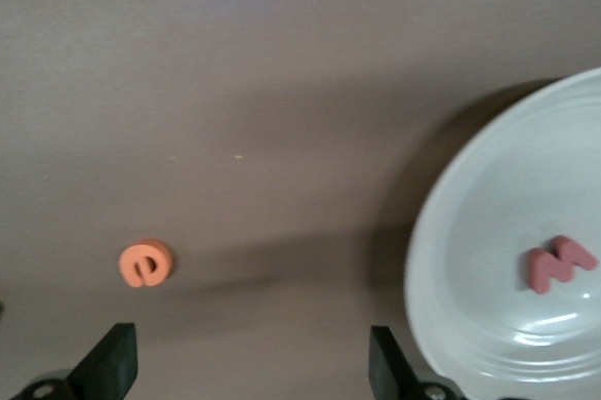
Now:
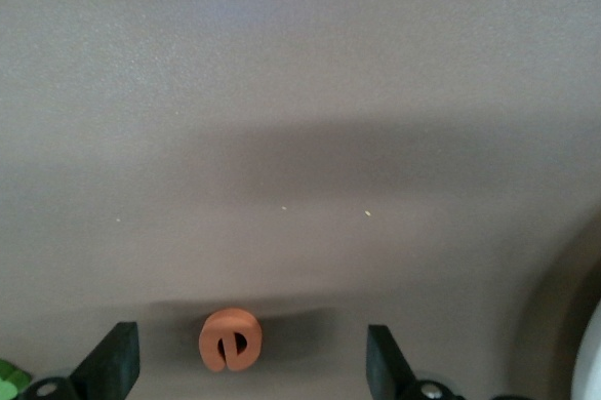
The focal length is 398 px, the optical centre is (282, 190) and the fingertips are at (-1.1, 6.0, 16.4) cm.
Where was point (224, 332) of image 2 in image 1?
[139, 256]
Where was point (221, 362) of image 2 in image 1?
[137, 279]
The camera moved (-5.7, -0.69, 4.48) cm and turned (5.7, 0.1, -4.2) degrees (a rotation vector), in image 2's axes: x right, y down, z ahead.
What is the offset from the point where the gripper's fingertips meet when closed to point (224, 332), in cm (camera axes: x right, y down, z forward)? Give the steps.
In image 1: (139, 256)
Lens distortion: small
With the camera's turn undone = (139, 256) rotated by (-5.7, -0.1, 4.2) degrees = (129, 286)
Shift in x = 129 - 224 = -95 px
Pixels from centre = 129 - 282 = -153 px
Depth = (focal length × move right - pixels from centre × move ahead) / shift = (398 × (-5.7) - (-153) × 4.48) / (-95) = (-2268.6 - (-685.44)) / (-95) = -1583.16 / (-95) = 16.7 cm
Right of the camera = (x - centre x) × depth / focal length = (224 - 282) × 16.7 / 398 = -2.4 cm
Down from the camera = (y - centre y) × depth / focal length = (332 - 190) × 16.7 / 398 = 6.0 cm
From the fingertips = (right, down, depth) - fingertips = (-2.4, 6.0, 16.7) - (-1.1, 6.0, 16.4) = (-1.3, 0.0, 0.3) cm
If I closed now, would that point be between the fingertips? yes
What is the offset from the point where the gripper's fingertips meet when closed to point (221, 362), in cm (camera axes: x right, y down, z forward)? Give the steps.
In image 1: (137, 279)
Lens distortion: small
With the camera's turn undone = (137, 279) rotated by (-5.7, -0.1, 4.2) degrees = (125, 310)
Shift in x = 125 - 221 = -96 px
Pixels from centre = 125 - 282 = -157 px
Depth = (focal length × move right - pixels from centre × move ahead) / shift = (398 × (-5.7) - (-157) × 4.48) / (-96) = (-2268.6 - (-703.36)) / (-96) = -1565.24 / (-96) = 16.3 cm
Right of the camera = (x - centre x) × depth / focal length = (221 - 282) × 16.3 / 398 = -2.5 cm
Down from the camera = (y - centre y) × depth / focal length = (362 - 190) × 16.3 / 398 = 7.0 cm
From the fingertips = (right, down, depth) - fingertips = (-2.5, 7.0, 16.3) - (-1.1, 6.0, 16.4) = (-1.4, 1.0, -0.1) cm
If I closed now, would that point be between the fingertips? maybe
